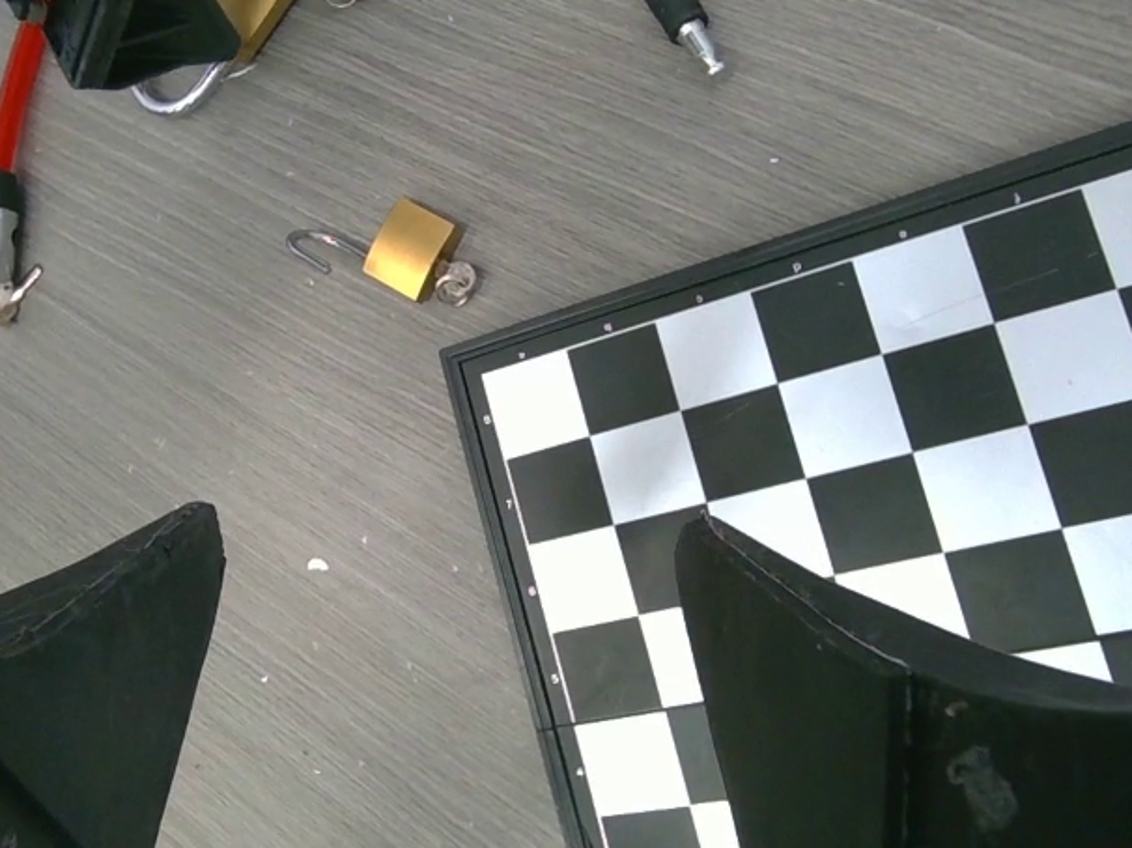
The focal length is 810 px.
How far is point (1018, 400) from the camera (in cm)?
26.7
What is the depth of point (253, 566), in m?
0.39
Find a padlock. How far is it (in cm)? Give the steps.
Pixel: (408, 264)
Edges: (376, 279), (401, 199)
Apparent size = √((401 - 376)² + (279 - 199)²) = 84 px
Physical size ≈ 3.7 cm
Depth = focal length · physical size / apparent size = 810 · 3.7 / 84 = 35.7 cm
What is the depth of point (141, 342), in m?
0.41
